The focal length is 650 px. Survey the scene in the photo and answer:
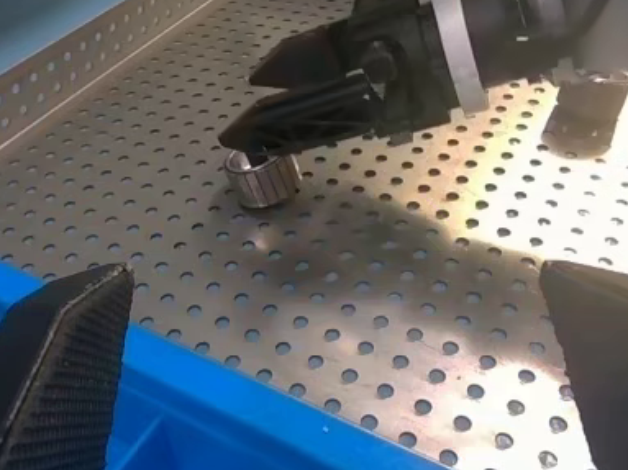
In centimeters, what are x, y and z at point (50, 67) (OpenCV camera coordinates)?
(-17.2, -10.9, 40.5)

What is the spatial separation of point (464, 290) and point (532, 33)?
0.108 m

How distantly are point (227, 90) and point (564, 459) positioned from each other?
0.297m

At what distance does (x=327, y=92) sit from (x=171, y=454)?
0.157 meters

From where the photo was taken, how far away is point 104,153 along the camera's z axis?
375mm

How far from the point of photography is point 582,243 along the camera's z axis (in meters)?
0.299

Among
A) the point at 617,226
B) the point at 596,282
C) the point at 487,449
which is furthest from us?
the point at 617,226

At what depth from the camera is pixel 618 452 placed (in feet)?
0.280

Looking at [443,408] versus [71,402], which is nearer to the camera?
[71,402]

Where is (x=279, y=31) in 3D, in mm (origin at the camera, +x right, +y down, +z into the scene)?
(-26, -152, 476)

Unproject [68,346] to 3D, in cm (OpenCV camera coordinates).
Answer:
(-3.0, 1.3, 7.5)

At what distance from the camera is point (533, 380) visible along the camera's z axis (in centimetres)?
24.4

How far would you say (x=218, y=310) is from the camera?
10.94 inches

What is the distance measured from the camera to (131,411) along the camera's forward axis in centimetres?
20.0

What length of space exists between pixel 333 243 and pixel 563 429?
126 millimetres

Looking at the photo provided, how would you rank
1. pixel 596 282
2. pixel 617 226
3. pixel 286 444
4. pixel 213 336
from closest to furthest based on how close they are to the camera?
pixel 596 282 → pixel 286 444 → pixel 213 336 → pixel 617 226

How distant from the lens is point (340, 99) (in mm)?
272

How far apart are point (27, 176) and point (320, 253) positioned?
0.184 meters

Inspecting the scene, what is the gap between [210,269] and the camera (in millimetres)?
296

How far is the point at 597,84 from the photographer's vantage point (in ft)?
1.175

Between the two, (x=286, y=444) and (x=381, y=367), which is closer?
(x=286, y=444)

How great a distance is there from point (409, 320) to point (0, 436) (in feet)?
0.720

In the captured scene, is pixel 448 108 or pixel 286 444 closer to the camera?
pixel 286 444
